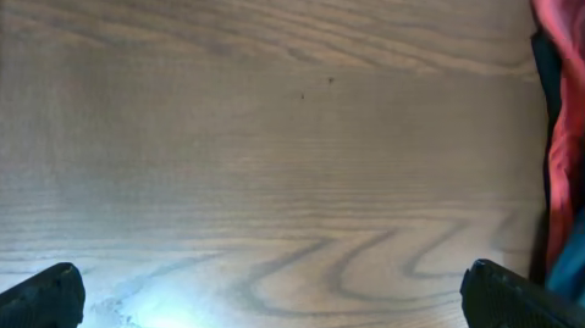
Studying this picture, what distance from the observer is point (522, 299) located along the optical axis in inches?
3.08

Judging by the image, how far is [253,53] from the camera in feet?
1.226

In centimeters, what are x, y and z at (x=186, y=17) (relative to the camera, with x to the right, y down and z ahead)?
(-9.6, -13.2, 34.5)

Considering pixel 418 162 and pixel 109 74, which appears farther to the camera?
pixel 418 162

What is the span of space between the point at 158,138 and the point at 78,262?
0.383ft

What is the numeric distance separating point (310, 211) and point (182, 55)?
19.3 centimetres

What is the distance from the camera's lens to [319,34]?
405mm

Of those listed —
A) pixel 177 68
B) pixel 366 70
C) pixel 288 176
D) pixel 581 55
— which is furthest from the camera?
pixel 581 55

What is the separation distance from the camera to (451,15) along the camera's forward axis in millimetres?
487

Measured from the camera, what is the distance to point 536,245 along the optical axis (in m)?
0.551

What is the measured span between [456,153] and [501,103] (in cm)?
10.7

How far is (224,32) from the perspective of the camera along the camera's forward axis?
1.183 feet

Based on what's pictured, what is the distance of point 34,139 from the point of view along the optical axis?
295mm

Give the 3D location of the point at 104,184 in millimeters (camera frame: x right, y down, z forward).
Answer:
(-153, 17, 317)

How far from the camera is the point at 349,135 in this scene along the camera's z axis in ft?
1.383

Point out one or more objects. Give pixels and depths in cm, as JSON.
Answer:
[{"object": "red garment", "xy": [564, 67], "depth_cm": 56.4}]

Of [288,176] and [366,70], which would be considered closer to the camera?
[288,176]

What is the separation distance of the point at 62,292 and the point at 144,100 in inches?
10.57
